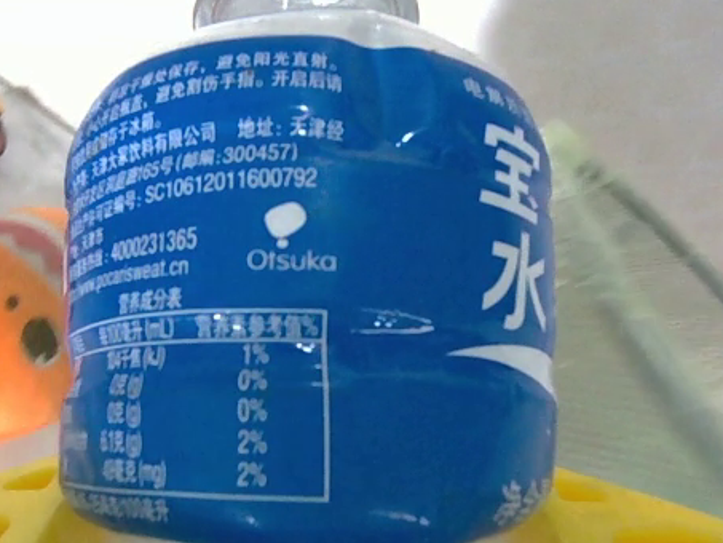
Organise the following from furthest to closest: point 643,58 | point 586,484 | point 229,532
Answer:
1. point 643,58
2. point 586,484
3. point 229,532

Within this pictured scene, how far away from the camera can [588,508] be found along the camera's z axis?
7.7 cm

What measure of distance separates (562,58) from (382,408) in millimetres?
462

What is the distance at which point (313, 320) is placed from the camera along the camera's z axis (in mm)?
63

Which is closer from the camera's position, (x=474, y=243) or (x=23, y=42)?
(x=474, y=243)

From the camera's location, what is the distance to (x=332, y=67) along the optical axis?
69 mm

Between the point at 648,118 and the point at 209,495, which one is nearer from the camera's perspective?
the point at 209,495

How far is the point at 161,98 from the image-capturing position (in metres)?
0.070

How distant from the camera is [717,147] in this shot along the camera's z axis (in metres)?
0.504

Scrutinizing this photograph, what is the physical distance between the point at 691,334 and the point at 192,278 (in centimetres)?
38.2

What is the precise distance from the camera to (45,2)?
1.512 feet

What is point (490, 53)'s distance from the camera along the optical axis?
47.0 cm

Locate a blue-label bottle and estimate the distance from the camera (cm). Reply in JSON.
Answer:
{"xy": [304, 315], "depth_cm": 6.3}

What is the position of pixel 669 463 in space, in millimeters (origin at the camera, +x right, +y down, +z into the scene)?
(170, 107, 359)

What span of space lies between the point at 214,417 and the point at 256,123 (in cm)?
3.1

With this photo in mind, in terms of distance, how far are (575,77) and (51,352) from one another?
15.85 inches

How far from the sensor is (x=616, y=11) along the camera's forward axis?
0.449 meters

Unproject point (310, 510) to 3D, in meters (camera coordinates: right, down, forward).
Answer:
(-0.005, 0.023, 0.060)
